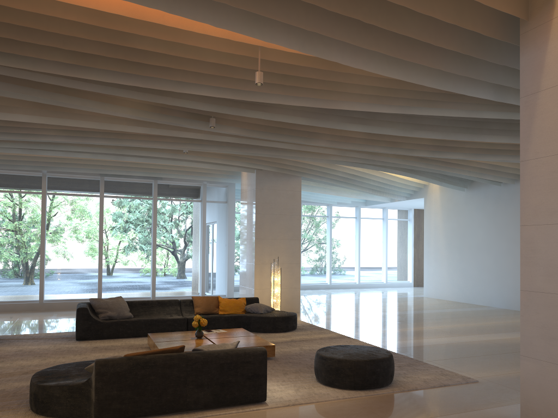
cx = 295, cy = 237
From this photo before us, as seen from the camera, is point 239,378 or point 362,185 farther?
point 362,185

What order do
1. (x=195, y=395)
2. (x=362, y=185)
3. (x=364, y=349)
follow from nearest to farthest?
(x=195, y=395) < (x=364, y=349) < (x=362, y=185)

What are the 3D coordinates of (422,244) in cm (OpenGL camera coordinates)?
(569, -35, -2178)

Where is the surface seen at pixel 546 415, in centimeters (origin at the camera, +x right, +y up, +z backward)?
(228, -162, -438)

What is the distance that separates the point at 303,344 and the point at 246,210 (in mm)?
5346

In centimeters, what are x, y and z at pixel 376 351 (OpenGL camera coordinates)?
(101, -142, -599)

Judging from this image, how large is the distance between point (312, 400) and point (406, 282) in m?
17.1

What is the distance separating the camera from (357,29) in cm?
463

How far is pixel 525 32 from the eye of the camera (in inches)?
184

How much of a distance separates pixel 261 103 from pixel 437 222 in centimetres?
1107

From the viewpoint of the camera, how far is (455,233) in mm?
15604

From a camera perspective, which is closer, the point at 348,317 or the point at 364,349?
the point at 364,349

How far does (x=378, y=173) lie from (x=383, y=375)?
9.58m

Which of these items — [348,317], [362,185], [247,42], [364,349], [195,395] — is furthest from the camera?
[362,185]

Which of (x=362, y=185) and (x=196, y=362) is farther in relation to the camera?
(x=362, y=185)

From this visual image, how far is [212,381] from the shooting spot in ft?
15.7

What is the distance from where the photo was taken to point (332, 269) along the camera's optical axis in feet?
66.3

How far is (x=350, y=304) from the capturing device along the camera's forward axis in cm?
1438

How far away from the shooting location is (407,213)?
21.8m

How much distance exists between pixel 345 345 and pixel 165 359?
257cm

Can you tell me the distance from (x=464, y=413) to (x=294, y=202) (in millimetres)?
8225

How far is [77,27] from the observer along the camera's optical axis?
4.89 meters

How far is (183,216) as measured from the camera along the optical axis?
45.7 ft
